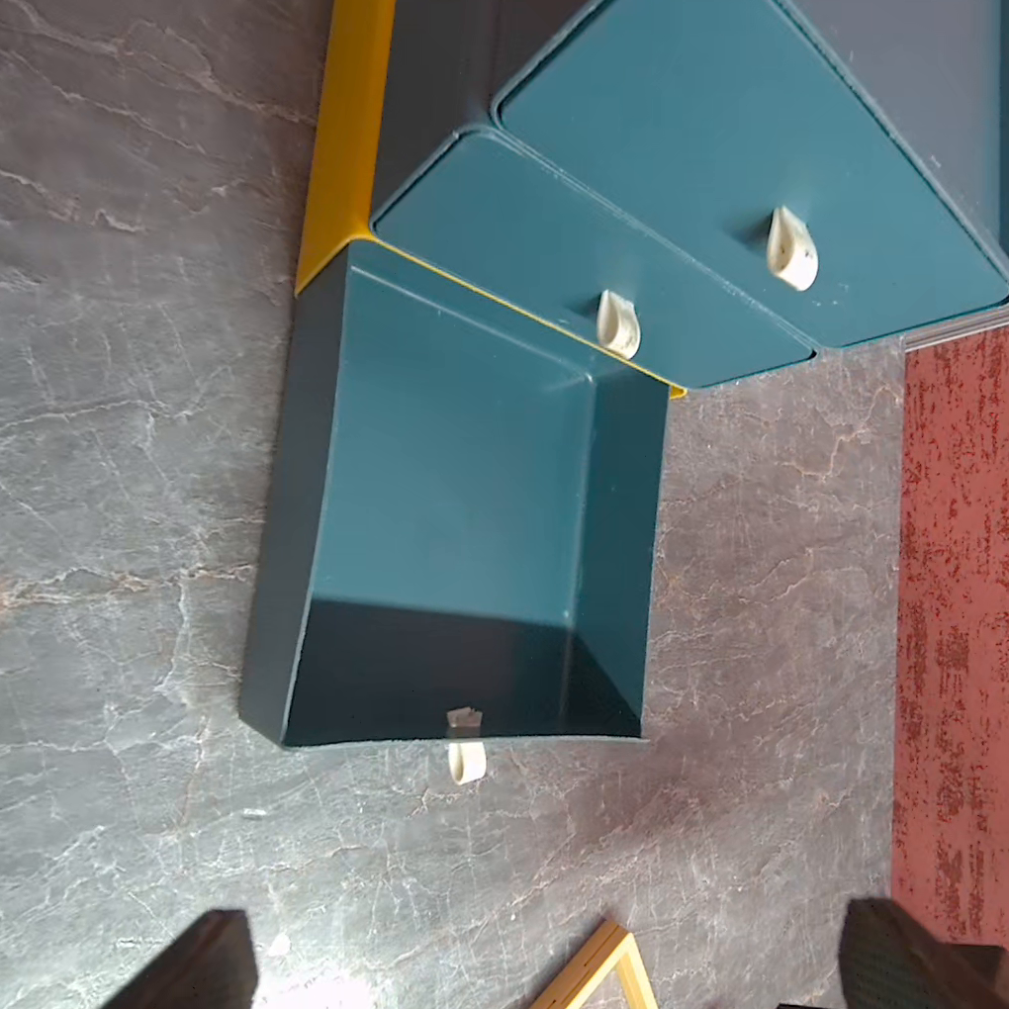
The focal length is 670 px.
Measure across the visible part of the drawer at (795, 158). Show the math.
Physical span ≈ 6.9 cm
Edges: (690, 257), (861, 97)
Apparent span = sqrt((861 - 690)^2 + (257 - 97)^2) = 234 px
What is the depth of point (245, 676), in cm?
27.0
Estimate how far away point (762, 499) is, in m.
0.53
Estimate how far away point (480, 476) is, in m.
0.35
